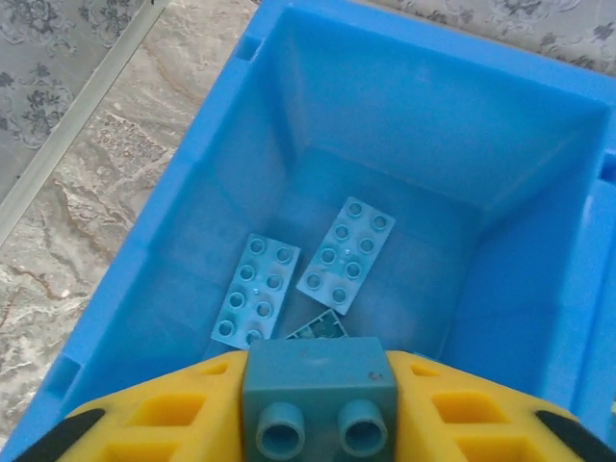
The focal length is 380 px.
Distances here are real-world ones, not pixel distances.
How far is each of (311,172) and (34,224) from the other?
193 mm

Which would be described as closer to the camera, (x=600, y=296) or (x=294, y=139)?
(x=600, y=296)

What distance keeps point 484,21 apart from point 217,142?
253 mm

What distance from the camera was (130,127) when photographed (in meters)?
0.274

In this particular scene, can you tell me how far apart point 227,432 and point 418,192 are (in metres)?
0.203

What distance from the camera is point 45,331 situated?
235 millimetres

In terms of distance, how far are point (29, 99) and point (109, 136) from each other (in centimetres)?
9.5

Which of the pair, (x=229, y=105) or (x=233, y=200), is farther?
(x=233, y=200)

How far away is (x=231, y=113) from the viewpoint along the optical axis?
147 mm

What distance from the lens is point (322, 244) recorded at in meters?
0.218

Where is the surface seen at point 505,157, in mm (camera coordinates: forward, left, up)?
(180, -93, 36)

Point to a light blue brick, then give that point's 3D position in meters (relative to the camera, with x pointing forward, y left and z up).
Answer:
(320, 386), at (0.071, -0.001, -0.029)

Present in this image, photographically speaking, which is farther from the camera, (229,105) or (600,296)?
(229,105)

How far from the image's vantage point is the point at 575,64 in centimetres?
28.5

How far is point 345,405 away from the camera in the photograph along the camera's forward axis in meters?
0.072

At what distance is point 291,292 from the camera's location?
0.741 feet

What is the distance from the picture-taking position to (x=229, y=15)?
29.8 cm

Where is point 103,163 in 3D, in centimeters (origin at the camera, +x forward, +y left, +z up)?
(26.7, 14.9, 4.9)
